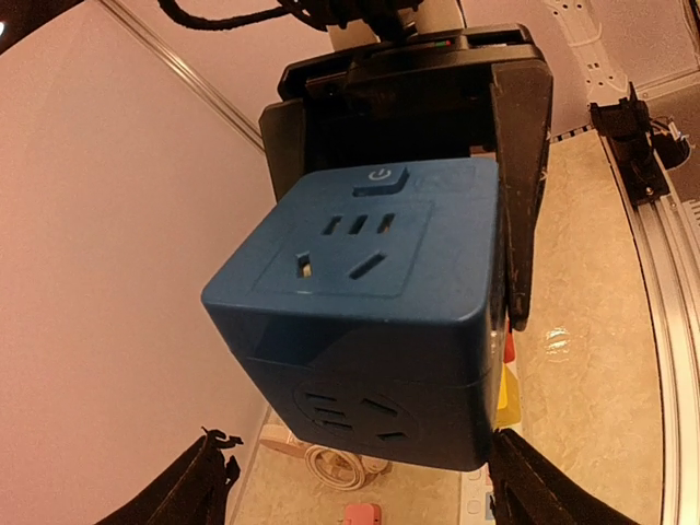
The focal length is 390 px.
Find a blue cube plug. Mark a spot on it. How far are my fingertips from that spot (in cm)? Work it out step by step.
Where the fingertips would meet: at (356, 454), depth ≈ 9.4 cm
Blue cube plug: at (358, 305), depth ≈ 6.2 cm
Forward = object depth - fingertip depth = 6.2 - 9.4 = -3.2 cm
Right of the fingertips ≈ 0.0 cm
Down from the fingertips ≈ -4.4 cm
Straight-line distance = √(forward² + right² + down²) = √((-3.2)² + 0.0² + (-4.4)²) = 5.4 cm
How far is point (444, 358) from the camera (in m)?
0.060
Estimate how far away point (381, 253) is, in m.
0.071
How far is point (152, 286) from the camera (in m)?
0.686
